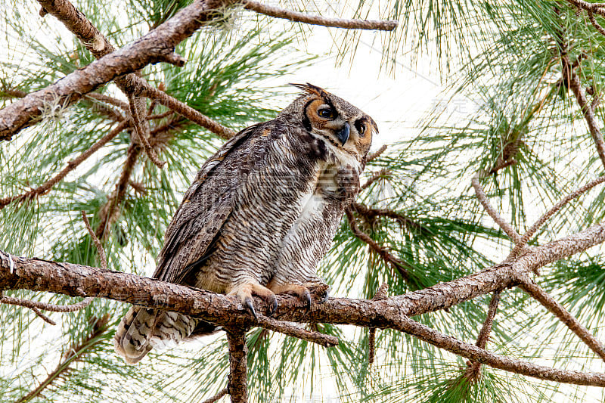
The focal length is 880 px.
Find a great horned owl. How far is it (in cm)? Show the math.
Position in the image: (259, 215)
Opposite edges: (127, 361), (356, 109)
Span in pixels = sqrt((356 - 127)^2 + (361 - 109)^2) = 341 px
True span ≈ 47.0 cm
Distance = focal length * true span / span in pixels = 880 * 47.0 / 341 = 121.3 cm
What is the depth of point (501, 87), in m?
1.27
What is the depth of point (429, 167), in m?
1.39
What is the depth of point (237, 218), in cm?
118.6
